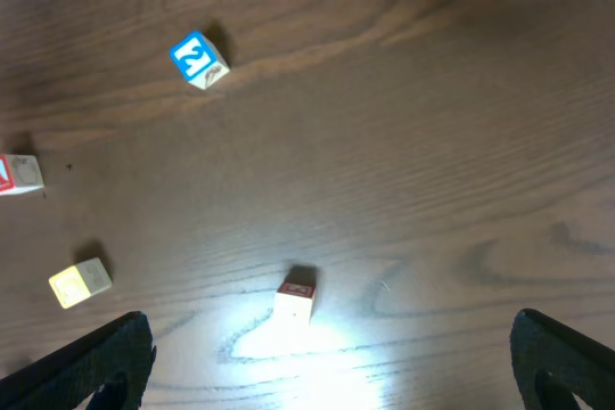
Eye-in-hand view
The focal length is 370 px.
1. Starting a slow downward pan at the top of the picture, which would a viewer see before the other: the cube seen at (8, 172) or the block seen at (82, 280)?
the cube
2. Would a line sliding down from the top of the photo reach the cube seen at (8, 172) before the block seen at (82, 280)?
yes
